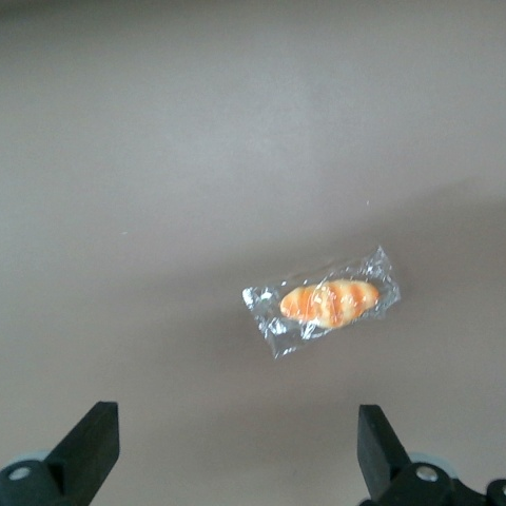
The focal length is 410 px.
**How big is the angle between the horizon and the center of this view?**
82°

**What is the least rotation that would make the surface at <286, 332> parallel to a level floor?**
4°

